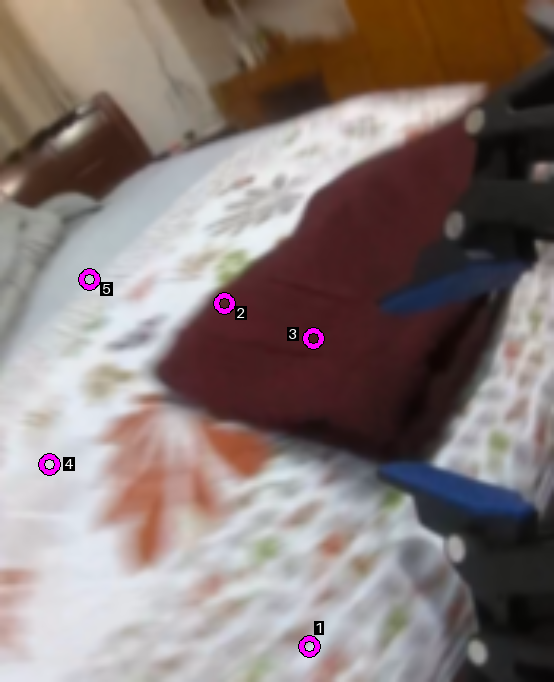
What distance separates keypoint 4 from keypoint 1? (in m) 0.28 metres
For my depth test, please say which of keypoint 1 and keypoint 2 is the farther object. Keypoint 2
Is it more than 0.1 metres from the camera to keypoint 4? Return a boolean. True
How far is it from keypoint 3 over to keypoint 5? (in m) 0.66 metres
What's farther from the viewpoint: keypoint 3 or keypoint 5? Keypoint 5
